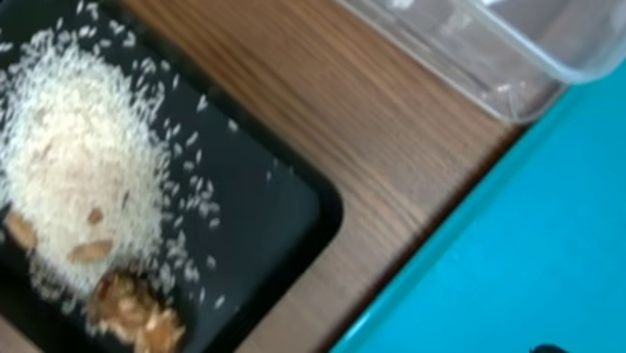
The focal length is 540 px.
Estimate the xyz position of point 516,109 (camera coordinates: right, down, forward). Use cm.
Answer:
(12.7, -4.3, 35.3)

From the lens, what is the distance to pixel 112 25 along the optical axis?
33.9cm

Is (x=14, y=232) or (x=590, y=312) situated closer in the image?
(x=14, y=232)

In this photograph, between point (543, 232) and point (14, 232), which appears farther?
point (543, 232)

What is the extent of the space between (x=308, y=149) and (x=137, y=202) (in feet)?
0.380

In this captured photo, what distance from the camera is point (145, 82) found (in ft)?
1.118

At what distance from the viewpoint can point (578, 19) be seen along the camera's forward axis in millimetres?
354

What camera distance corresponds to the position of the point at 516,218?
359 mm

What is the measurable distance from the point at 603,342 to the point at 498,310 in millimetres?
71

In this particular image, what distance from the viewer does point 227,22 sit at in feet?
1.144

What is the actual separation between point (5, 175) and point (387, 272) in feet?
0.836

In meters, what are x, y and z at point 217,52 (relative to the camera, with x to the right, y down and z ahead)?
(-0.063, -0.081, 0.348)

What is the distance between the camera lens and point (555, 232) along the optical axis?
0.361 metres

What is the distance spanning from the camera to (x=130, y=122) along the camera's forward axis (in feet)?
1.113

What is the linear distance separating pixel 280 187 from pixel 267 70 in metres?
0.076

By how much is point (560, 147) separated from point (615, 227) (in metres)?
0.062

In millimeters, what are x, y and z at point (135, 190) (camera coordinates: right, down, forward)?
(-114, 9, 339)

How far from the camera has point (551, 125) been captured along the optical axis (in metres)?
0.357

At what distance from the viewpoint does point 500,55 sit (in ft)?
1.141

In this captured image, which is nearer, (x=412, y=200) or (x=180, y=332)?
(x=180, y=332)

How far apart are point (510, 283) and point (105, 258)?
0.260 metres
